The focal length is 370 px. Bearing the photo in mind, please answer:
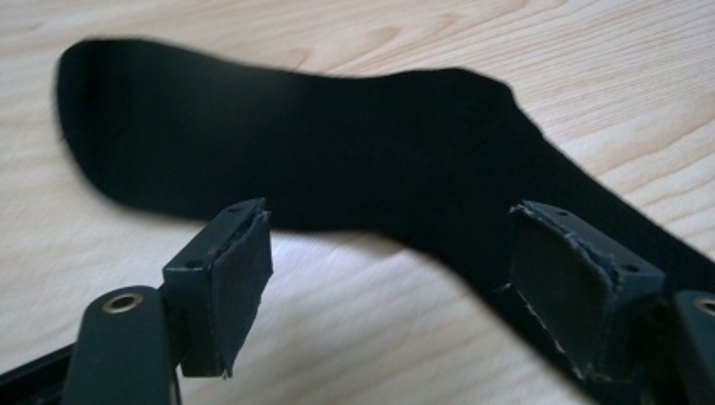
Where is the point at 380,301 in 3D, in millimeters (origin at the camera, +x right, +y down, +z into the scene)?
(8, 34, 126)

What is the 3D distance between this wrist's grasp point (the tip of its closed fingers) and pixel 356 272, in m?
0.026

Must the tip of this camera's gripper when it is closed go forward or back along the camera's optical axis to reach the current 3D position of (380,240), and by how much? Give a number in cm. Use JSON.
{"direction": "forward", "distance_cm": 2.3}

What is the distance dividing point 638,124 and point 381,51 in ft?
0.414

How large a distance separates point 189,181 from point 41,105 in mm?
80

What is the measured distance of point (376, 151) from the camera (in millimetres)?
153

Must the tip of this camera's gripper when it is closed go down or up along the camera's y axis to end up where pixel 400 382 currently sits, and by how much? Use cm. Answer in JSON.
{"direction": "down", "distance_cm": 4.9}

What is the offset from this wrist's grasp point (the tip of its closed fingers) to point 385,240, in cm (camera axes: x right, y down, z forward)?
(0.1, 0.7, 2.3)

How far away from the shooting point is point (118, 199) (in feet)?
0.451

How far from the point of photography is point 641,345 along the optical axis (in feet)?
0.206

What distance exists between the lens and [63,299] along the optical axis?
120 mm

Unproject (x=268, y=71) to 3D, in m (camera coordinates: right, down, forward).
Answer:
(-0.042, -0.061, 0.171)

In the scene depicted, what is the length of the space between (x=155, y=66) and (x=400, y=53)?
0.115 meters

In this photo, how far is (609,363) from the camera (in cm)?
6.6

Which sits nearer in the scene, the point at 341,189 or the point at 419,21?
the point at 341,189

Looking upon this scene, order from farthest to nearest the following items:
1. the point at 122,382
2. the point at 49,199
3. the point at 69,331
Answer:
the point at 49,199 → the point at 69,331 → the point at 122,382

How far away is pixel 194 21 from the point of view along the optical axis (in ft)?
0.612

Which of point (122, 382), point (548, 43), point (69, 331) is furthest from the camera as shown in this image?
point (548, 43)

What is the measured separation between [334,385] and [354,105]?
112 mm

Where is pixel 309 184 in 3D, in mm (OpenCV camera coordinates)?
(-19, -7, 145)

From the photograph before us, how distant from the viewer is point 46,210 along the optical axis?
0.134m

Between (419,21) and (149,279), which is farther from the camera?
(419,21)

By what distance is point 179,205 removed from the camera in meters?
0.138

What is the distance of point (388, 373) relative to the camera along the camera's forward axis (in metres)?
0.116

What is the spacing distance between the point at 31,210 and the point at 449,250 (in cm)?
15.5
